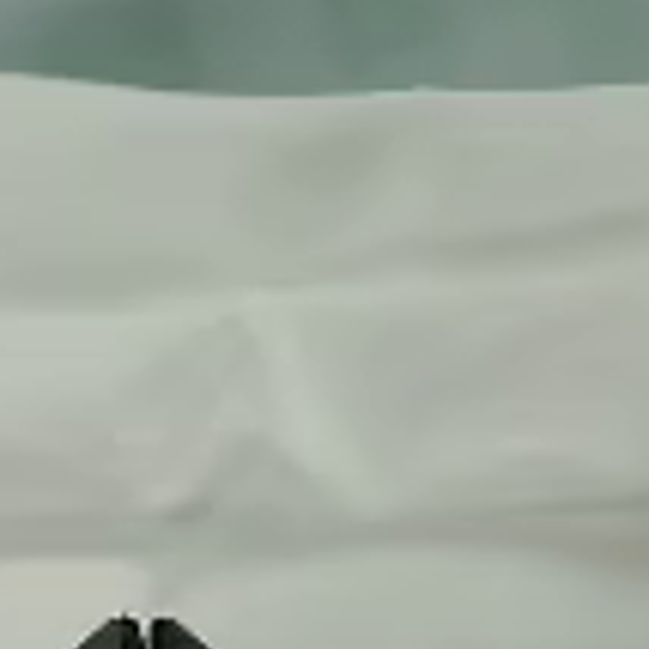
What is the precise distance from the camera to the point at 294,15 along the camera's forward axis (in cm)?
37.1

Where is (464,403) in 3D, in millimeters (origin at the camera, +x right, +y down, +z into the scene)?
(36, 21, 382)

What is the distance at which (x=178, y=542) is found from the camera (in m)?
0.335

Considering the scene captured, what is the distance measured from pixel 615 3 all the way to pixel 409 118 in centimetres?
8.9

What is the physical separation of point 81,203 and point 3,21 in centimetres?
4.3

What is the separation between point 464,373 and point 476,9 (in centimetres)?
10.1

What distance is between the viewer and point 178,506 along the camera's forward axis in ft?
1.100

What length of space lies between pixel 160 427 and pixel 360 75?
0.360 ft

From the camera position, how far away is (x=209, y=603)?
337mm

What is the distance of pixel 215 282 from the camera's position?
349 mm

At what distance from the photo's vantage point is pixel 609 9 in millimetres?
440

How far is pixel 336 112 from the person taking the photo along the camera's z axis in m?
0.377

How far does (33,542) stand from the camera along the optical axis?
0.312 m

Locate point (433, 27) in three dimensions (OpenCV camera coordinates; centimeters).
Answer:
(2.8, -7.8, 39.9)

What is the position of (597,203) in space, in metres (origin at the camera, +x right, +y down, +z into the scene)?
(0.074, -0.033, 0.416)

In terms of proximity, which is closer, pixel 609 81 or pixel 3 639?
pixel 3 639

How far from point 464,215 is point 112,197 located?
4.07 inches

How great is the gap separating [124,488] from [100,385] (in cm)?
2.4

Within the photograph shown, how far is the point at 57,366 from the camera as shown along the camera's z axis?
0.321m
